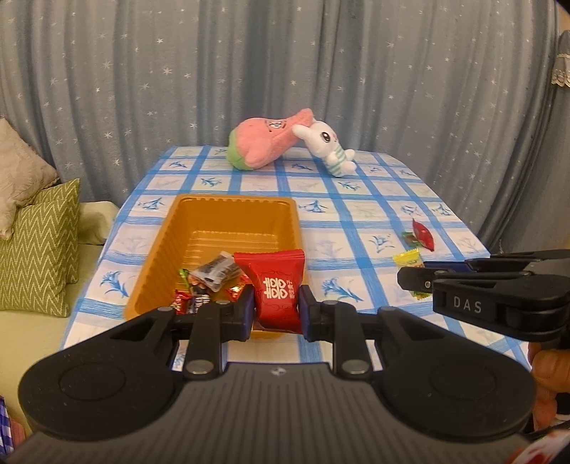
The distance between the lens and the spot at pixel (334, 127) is 88.1 centimetres.
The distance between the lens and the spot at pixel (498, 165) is 92.6 centimetres.
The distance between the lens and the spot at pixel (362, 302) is 37.1 centimetres.
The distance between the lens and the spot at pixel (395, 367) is 5.7 centimetres.
